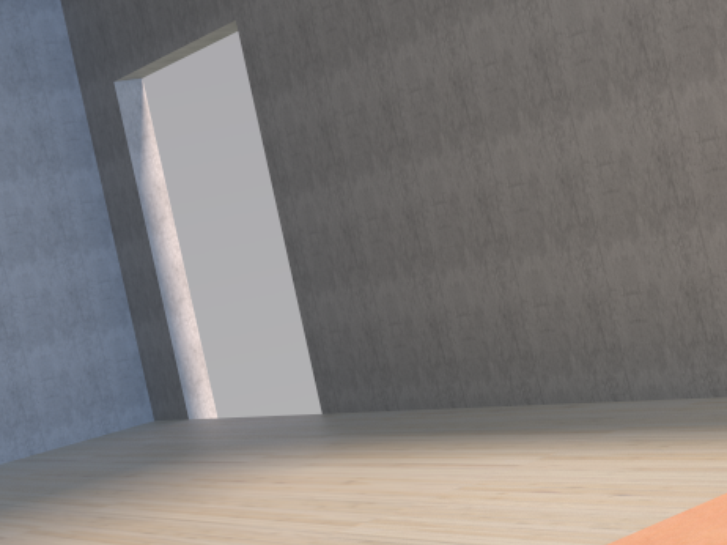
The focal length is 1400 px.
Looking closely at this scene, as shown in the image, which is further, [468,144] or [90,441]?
[90,441]

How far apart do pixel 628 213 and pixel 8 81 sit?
4505mm

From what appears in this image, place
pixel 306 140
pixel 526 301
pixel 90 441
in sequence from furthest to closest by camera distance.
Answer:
pixel 90 441, pixel 306 140, pixel 526 301

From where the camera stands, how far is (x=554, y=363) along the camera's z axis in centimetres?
571

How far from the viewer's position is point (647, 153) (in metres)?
5.11

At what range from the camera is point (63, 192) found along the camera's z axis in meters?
8.49

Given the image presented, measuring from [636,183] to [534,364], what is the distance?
0.99 metres

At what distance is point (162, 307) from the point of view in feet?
27.2

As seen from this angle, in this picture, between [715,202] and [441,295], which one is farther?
[441,295]

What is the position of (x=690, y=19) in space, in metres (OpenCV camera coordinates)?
(1.13, -0.87, 4.85)

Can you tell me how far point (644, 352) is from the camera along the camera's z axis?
17.4 feet

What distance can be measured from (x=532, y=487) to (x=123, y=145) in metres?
4.78

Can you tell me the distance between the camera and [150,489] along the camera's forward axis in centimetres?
582

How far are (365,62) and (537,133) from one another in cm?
111

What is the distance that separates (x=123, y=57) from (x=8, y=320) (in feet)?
5.54

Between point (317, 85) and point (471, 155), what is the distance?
110cm

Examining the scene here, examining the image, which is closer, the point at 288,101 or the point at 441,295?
the point at 441,295

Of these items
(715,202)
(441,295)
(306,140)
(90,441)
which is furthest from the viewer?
(90,441)

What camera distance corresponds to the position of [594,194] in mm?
5361

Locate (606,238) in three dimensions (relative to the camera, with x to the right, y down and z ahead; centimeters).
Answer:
(93, -13, 535)

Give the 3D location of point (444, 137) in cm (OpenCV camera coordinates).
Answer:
(35, -58, 599)

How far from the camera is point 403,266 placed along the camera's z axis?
20.9 ft

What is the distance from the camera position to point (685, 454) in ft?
13.7
